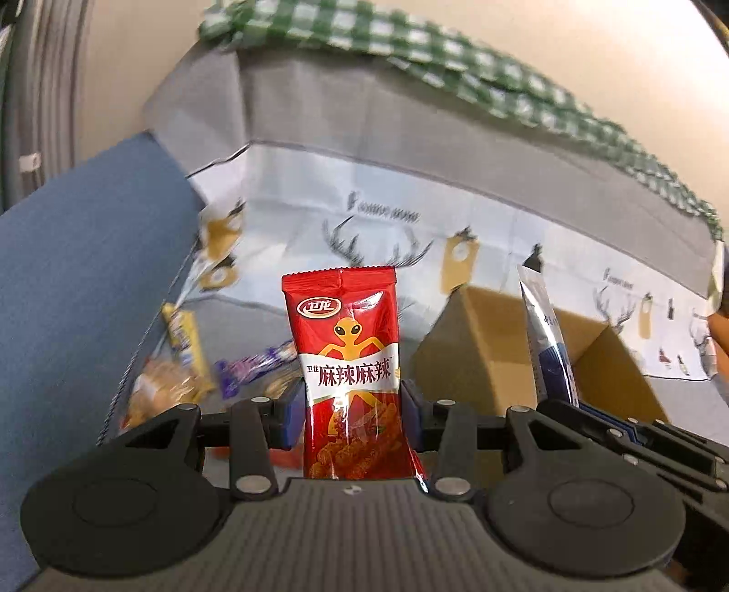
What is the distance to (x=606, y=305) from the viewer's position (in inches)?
25.54

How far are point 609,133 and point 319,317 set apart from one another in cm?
76.6

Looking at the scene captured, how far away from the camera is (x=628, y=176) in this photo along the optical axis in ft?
1.81

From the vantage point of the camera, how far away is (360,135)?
486 mm

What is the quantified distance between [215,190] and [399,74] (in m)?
0.34

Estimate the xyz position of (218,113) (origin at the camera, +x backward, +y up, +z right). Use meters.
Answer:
(-0.398, 0.272, -0.193)

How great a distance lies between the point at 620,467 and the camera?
0.175 feet

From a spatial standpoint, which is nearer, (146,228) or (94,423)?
(94,423)

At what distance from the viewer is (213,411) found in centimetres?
29.7

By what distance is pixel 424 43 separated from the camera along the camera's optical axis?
416 millimetres

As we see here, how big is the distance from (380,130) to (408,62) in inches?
4.92

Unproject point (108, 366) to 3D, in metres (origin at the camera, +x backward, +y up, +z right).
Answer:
(-0.220, -0.050, -0.201)

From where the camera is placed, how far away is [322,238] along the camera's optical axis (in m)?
0.54

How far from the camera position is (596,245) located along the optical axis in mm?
613

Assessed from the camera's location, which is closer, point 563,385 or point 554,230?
point 563,385

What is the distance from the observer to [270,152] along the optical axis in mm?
461

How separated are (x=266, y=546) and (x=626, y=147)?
0.88 m

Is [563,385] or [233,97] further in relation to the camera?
[233,97]

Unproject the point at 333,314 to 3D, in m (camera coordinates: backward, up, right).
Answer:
(-0.163, -0.005, -0.010)

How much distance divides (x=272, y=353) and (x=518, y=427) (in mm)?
297

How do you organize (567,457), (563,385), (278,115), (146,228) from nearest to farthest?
(567,457) → (563,385) → (146,228) → (278,115)

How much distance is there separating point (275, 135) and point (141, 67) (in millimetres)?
454

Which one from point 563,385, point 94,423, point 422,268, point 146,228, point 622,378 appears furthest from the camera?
point 422,268
